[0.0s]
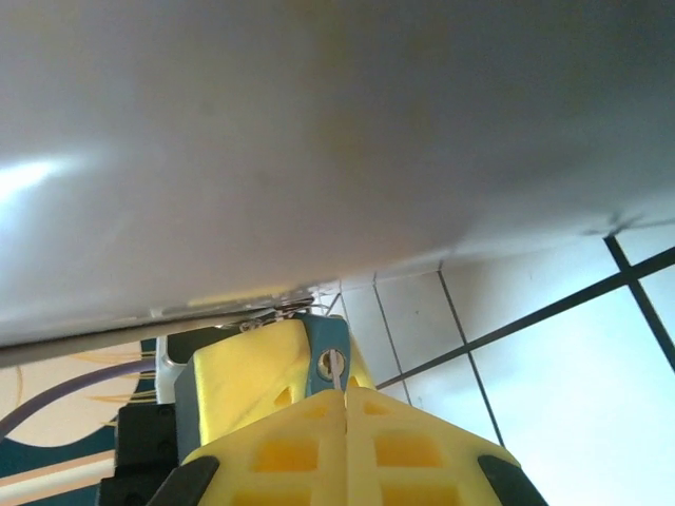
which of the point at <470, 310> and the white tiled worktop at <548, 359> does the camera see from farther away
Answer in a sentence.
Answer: Of the point at <470, 310> and the white tiled worktop at <548, 359>, the more distant from the viewpoint is the point at <470, 310>.
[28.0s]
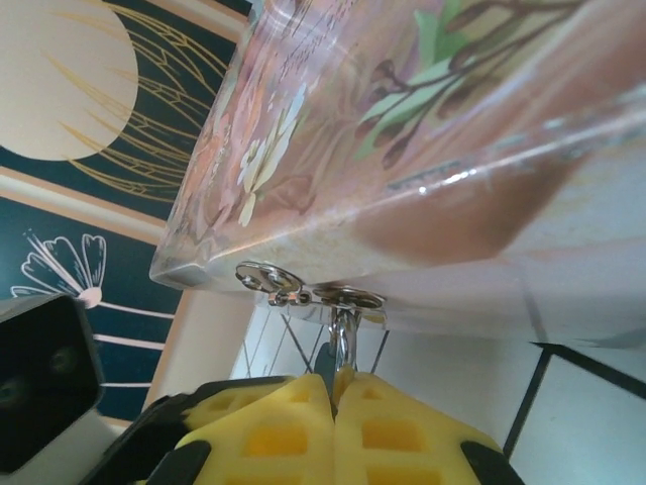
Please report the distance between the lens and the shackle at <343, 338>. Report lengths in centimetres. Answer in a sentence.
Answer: Along the camera's viewing axis, the shackle at <343, 338> is 9.4 cm out.
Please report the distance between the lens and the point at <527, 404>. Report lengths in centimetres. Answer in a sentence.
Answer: The point at <527, 404> lies at roughly 12.8 cm from the camera.
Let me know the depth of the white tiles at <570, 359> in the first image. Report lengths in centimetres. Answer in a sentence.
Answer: In camera coordinates, the white tiles at <570, 359> in the first image has a depth of 14.3 cm.
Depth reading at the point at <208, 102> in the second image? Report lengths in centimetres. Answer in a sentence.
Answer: The point at <208, 102> in the second image appears at a camera distance of 63.5 cm.
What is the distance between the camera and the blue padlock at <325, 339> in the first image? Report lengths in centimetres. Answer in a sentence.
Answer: As far as I can tell, the blue padlock at <325, 339> in the first image is 11.0 cm from the camera.
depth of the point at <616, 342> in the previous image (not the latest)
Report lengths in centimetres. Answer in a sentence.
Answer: The point at <616, 342> in the previous image (not the latest) is at a depth of 12.4 cm.
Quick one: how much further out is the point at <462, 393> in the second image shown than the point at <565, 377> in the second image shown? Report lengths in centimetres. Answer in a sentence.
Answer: The extra depth of the point at <462, 393> in the second image shown over the point at <565, 377> in the second image shown is 3.8 cm.
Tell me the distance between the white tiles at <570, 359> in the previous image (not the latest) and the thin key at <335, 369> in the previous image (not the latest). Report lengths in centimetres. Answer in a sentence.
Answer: In the real scene, the white tiles at <570, 359> in the previous image (not the latest) and the thin key at <335, 369> in the previous image (not the latest) are separated by 8.8 cm, point to point.
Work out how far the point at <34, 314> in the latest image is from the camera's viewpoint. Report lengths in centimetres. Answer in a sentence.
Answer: The point at <34, 314> in the latest image has a depth from the camera of 12.6 cm.
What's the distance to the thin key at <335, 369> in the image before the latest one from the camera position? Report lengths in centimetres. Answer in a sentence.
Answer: From the lens, the thin key at <335, 369> in the image before the latest one is about 10.8 cm away.
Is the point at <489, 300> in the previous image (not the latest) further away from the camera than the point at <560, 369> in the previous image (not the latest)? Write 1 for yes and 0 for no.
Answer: 1
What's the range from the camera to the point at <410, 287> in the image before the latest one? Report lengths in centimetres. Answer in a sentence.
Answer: The distance between the camera and the point at <410, 287> in the image before the latest one comes out to 25.8 cm.
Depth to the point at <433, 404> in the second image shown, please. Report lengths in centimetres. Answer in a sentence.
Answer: The distance from the camera to the point at <433, 404> in the second image shown is 17.1 cm.
